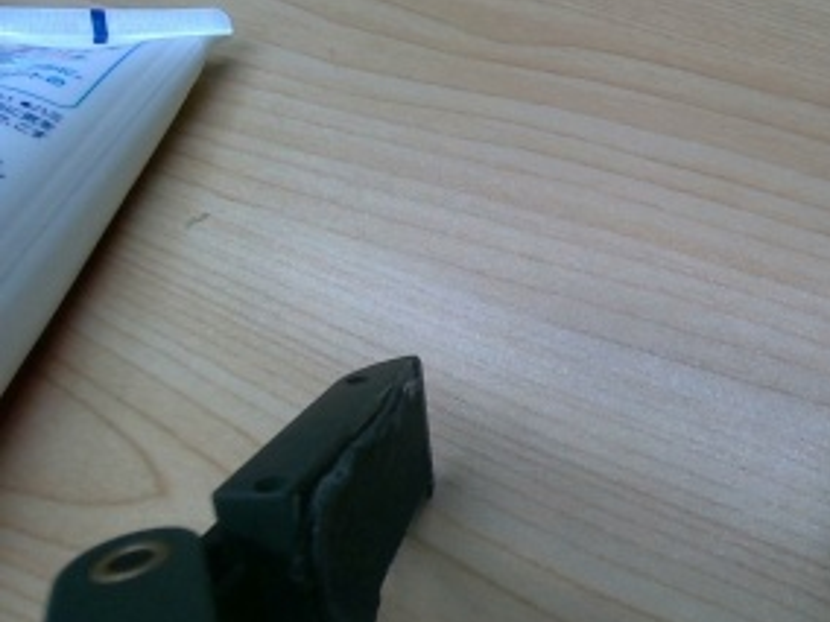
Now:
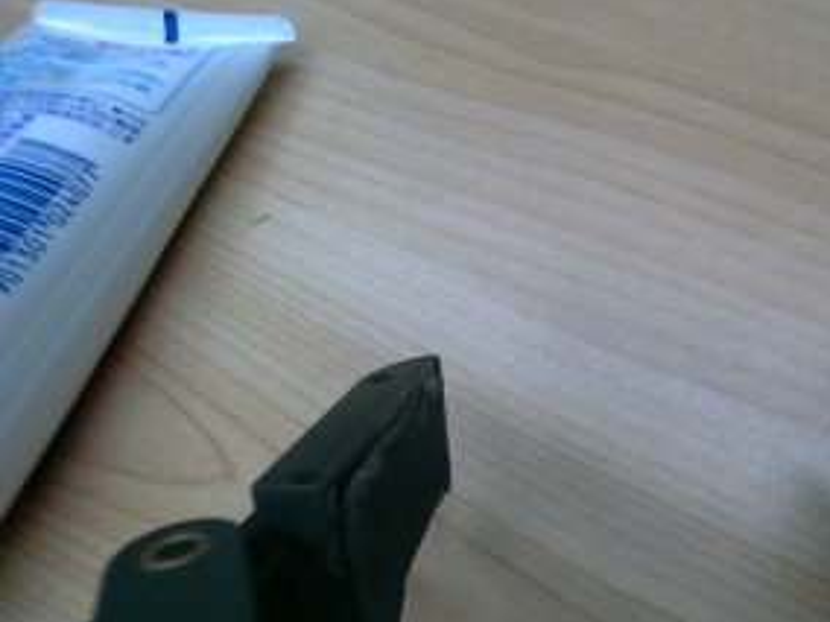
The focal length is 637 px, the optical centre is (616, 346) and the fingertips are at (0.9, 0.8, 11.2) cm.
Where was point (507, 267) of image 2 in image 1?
[463, 252]
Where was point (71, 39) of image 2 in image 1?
out of view
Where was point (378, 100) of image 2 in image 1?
[322, 90]
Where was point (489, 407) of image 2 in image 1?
[447, 400]
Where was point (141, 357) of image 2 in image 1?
[65, 371]
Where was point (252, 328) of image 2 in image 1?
[189, 332]
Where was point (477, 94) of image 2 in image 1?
[428, 78]
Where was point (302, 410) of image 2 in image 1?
[244, 416]
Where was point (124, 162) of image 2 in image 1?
[35, 158]
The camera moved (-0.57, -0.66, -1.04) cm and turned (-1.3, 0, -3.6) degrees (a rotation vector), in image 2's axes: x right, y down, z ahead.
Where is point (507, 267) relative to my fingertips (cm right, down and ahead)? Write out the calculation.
In image 1: (463, 252)
Lens distortion: small
Corrected for the turn = (463, 252) rotated by (1.3, 0, 3.6) degrees = (469, 228)
Shift in y = 228 - 267 = -39 px
Pixels from centre = 228 - 346 = -118 px
Depth = (focal length * move down - pixels from centre * move ahead) / shift = (637 * (-0.66) - (-118) * (-1.04)) / (-39) = (-420.42 - 122.72) / (-39) = -543.14 / (-39) = 13.9 cm
Right of the camera = (x - centre x) * depth / focal length = (507 - 616) * 13.9 / 637 = -2.4 cm
Down from the camera = (y - centre y) * depth / focal length = (267 - 346) * 13.9 / 637 = -1.7 cm
From the fingertips = (right, down, depth) - fingertips = (-2.4, -1.7, 13.9) - (0.9, 0.8, 11.2) = (-3.3, -2.5, 2.7) cm
If I closed now, would that point be between the fingertips? no
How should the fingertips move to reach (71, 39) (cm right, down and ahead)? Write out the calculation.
In image 1: out of view, so can't triangulate
Depth by eye ≈ 14.7 cm
Right of the camera ≈ -12.7 cm
Down from the camera ≈ -7.2 cm
From the fingertips = (right, down, depth) - fingertips = (-12.7, -7.2, 14.7) - (0.9, 0.8, 11.2) = (-13.6, -8.0, 3.5) cm
If I closed now, would that point be between the fingertips? no
